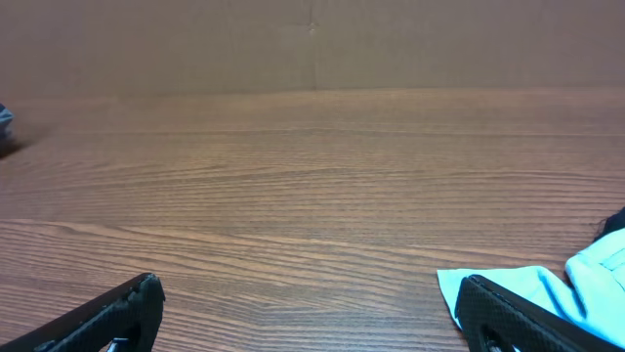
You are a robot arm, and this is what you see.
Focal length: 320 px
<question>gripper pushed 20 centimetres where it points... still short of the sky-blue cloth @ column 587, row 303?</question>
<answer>No.</answer>
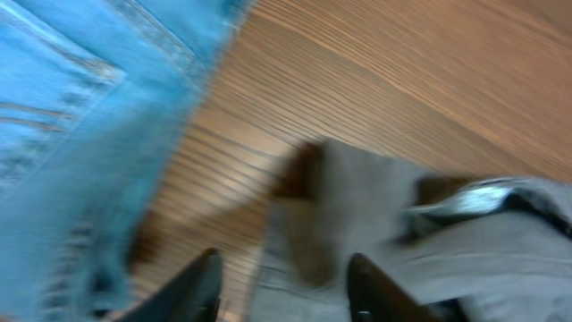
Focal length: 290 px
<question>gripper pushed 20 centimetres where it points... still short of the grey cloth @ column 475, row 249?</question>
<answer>No.</answer>
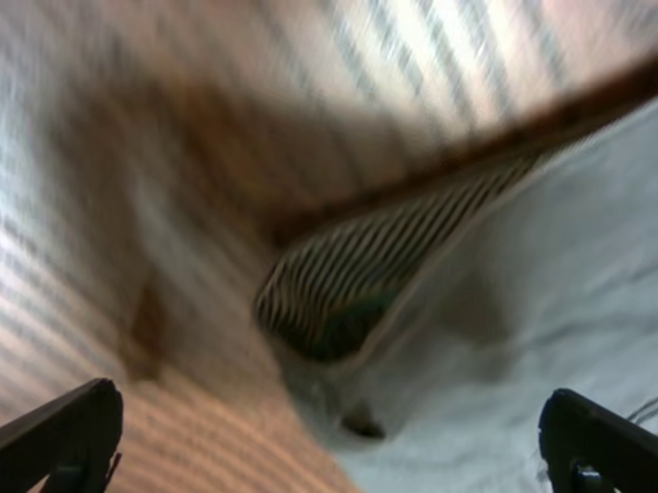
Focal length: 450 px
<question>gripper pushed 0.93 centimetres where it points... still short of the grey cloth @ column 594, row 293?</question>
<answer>Yes.</answer>
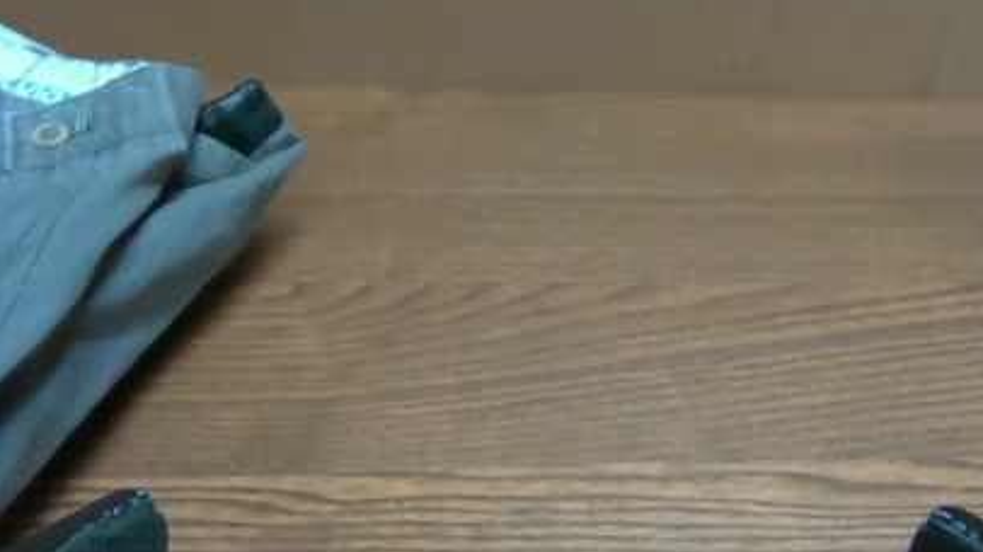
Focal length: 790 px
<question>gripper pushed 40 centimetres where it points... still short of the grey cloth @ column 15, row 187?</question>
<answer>No.</answer>
